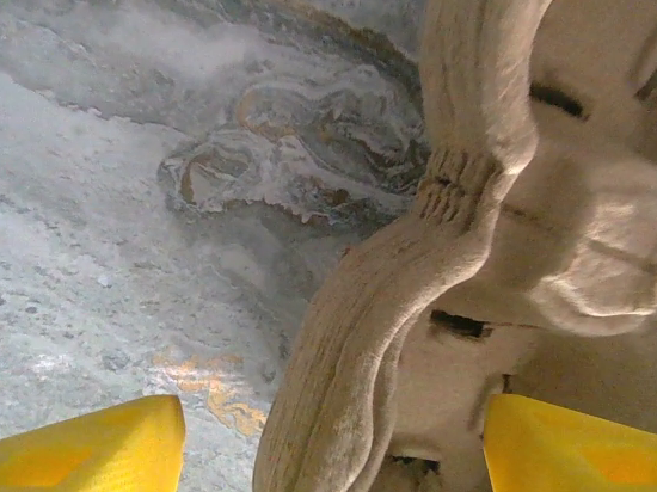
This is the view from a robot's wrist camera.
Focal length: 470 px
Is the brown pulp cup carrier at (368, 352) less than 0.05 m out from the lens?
no

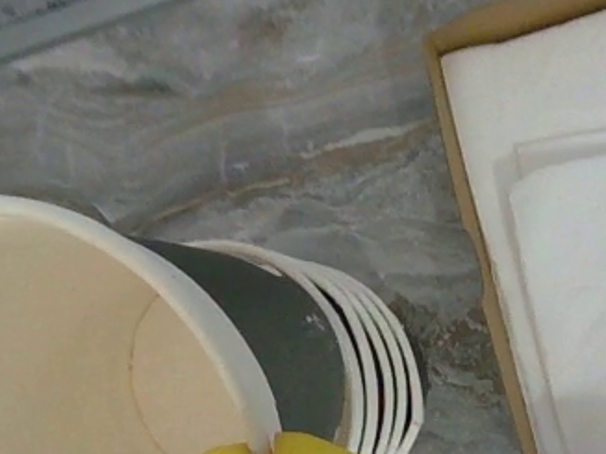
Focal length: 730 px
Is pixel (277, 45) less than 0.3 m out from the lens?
no

